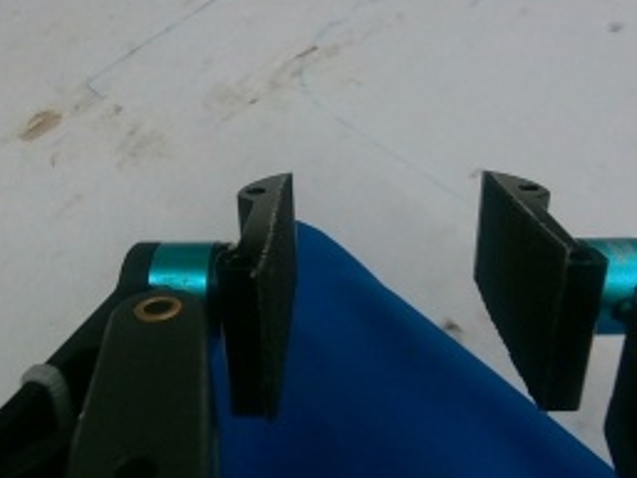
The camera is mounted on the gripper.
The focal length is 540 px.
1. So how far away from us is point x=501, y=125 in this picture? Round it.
19 cm
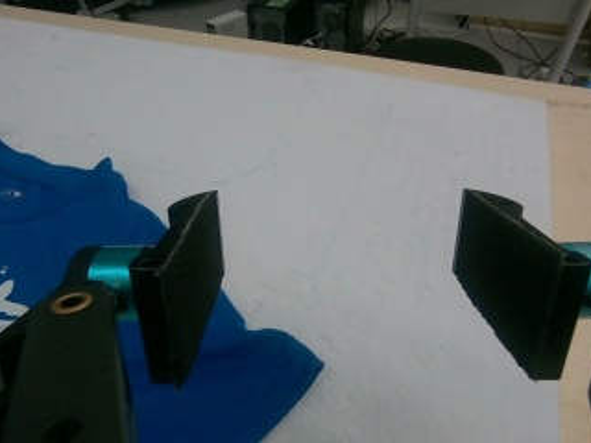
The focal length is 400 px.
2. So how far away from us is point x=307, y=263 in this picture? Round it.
23 cm
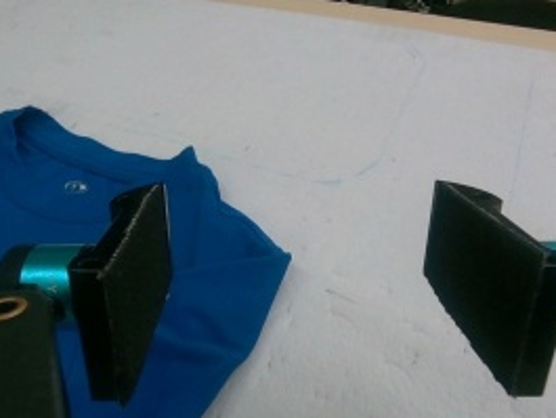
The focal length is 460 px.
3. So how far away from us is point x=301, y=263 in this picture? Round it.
22 cm
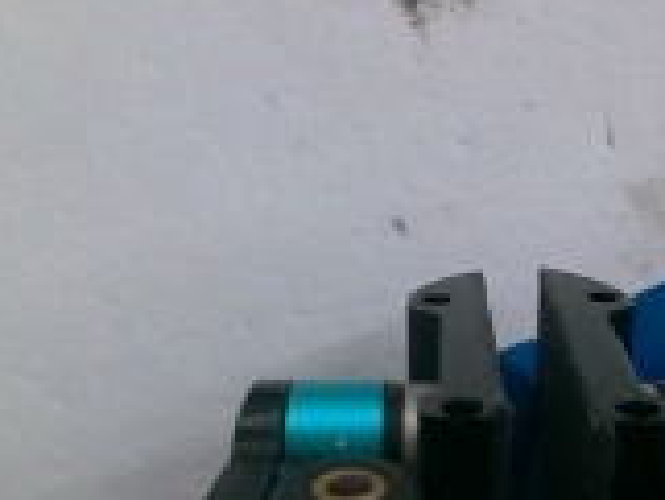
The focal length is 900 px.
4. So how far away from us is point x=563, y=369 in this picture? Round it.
9 cm
